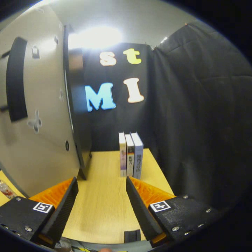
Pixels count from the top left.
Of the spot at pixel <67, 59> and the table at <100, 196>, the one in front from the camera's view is the spot at pixel <67, 59>.
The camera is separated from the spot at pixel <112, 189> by 435mm.
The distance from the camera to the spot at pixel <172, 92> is 886mm.
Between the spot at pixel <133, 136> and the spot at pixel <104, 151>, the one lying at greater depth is the spot at pixel <104, 151>.
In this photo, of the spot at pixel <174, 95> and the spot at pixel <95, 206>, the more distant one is the spot at pixel <174, 95>.
